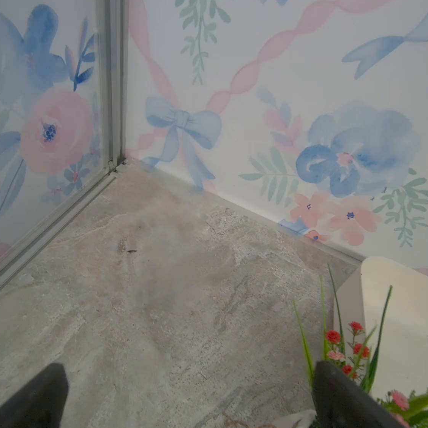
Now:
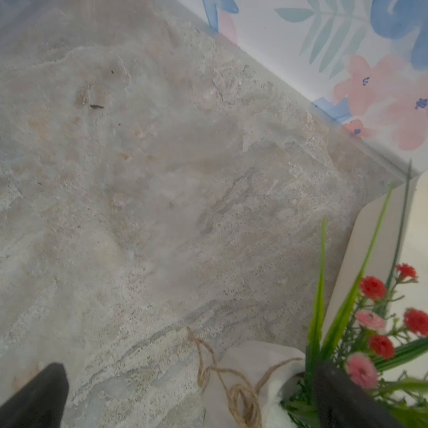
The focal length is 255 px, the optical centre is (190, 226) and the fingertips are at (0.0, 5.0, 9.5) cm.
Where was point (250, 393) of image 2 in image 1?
out of view
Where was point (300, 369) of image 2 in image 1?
[314, 417]
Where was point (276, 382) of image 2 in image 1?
out of view
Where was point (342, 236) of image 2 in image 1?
[327, 318]
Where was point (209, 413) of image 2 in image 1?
out of view
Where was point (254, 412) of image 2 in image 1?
out of view
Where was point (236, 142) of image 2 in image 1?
[230, 259]
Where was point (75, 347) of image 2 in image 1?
out of view
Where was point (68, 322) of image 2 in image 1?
[127, 421]
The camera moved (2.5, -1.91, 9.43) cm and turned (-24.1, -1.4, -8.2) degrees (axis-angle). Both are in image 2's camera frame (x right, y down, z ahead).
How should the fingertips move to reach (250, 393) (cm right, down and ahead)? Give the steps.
Match in image 1: out of view, so can't triangulate
Depth by eye ≈ 14.5 cm
Right of the camera ≈ 3.4 cm
Down from the camera ≈ 8.9 cm
From the fingertips = (right, down, depth) - fingertips = (3.4, 8.9, 14.5) - (0.0, 5.0, 9.5) = (3.4, 3.9, 5.0) cm
Would closing now pinch that exact spot? no
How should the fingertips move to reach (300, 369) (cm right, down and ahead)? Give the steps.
Match in image 1: (314, 417)
Lens distortion: small
Without the rotation = (314, 417) rotated by (24.1, 1.4, 8.2) degrees = (281, 297)
Disparity in y = 297 - 369 = -72 px
Pixels from centre = 297 - 226 = 71 px
Depth = (focal length * move down - pixels from centre * move ahead) / disparity = (255 * (-1.91) - 71 * 9.43) / (-72) = (-487.05 - 669.53) / (-72) = -1156.58 / (-72) = 16.1 cm
Right of the camera ≈ 7.0 cm
Down from the camera ≈ 8.4 cm
From the fingertips = (right, down, depth) - fingertips = (7.0, 8.4, 16.1) - (0.0, 5.0, 9.5) = (7.0, 3.4, 6.6) cm
Would closing now pinch that exact spot? no
